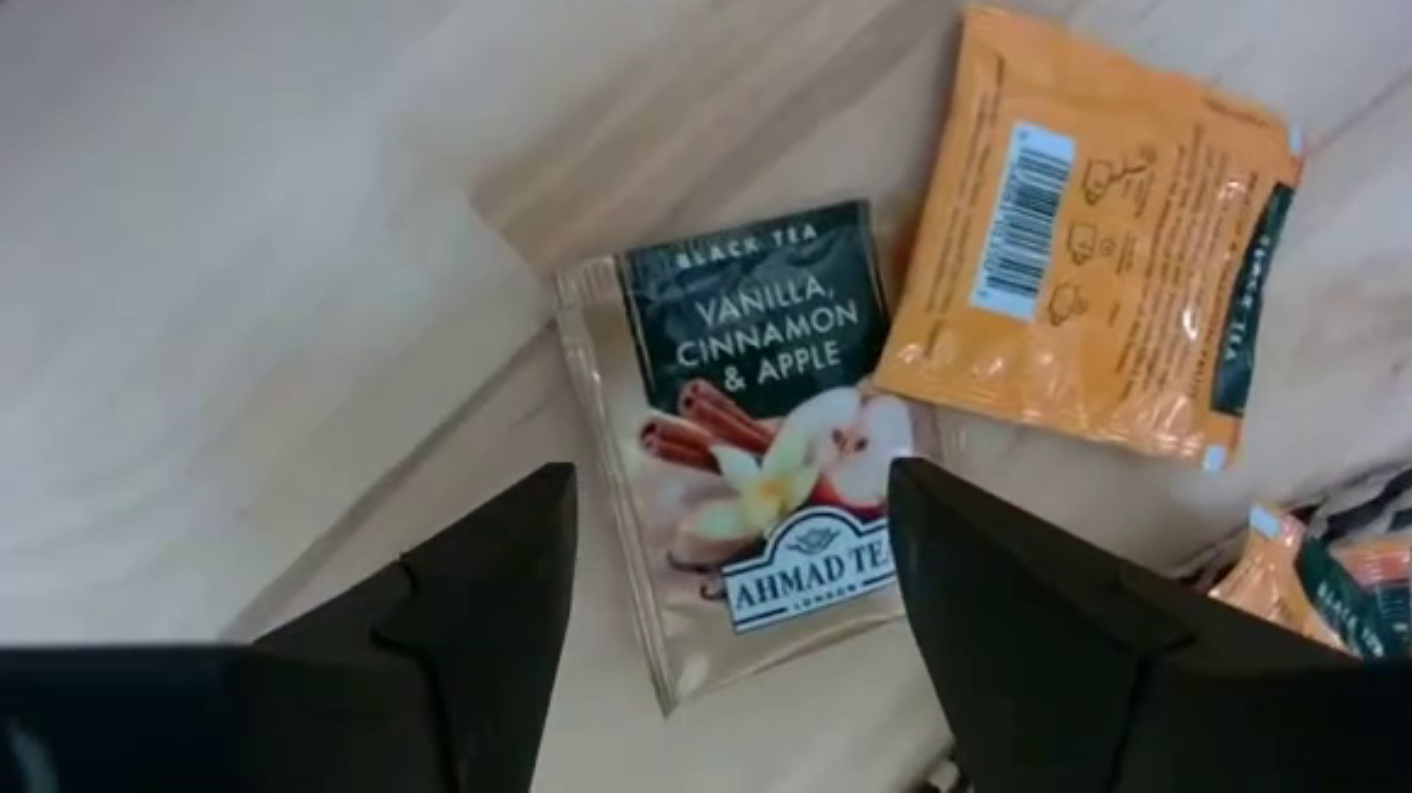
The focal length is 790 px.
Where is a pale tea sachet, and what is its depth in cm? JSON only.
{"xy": [758, 439], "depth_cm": 12.8}
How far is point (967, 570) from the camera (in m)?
0.08
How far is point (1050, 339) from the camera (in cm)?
13.3
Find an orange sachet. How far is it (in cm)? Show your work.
Pixel: (1089, 237)
Edge pixels: (1052, 429), (1142, 65)
Apparent size = sqrt((1142 - 1052)**2 + (429 - 65)**2) = 375 px
Real size ~ 6.4 cm
Depth = focal length * real size / apparent size = 790 * 6.4 / 375 = 13.5 cm
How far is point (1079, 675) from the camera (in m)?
0.07
